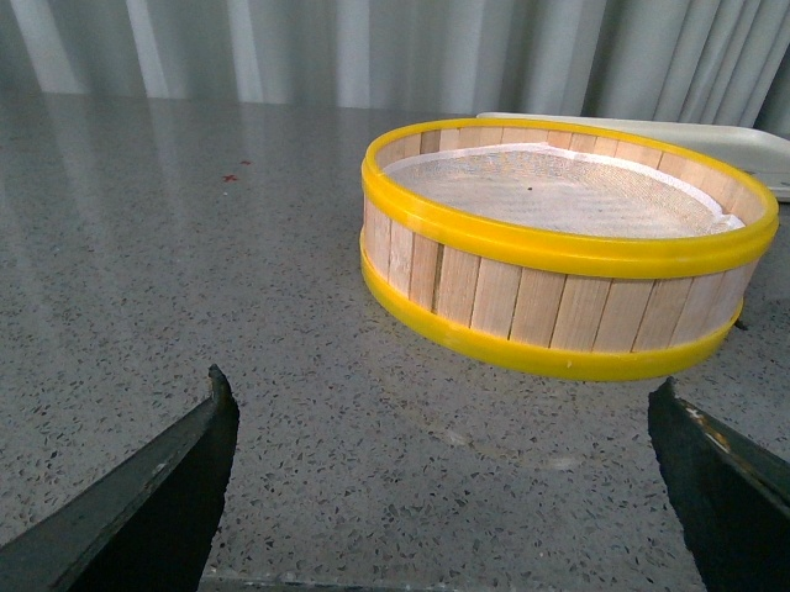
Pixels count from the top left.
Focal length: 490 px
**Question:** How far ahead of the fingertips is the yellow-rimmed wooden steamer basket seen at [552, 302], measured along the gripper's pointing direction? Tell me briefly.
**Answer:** Estimated 10 centimetres.

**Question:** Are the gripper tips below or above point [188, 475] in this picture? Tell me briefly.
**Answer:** The gripper tips appear above point [188, 475] in the picture.

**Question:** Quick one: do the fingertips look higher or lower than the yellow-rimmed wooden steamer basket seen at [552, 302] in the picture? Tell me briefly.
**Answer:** The fingertips are lower in the picture.

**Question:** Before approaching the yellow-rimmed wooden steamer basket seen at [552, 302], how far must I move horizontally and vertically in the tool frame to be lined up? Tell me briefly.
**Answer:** Move 6 centimetres to the right and 3 centimetres down.

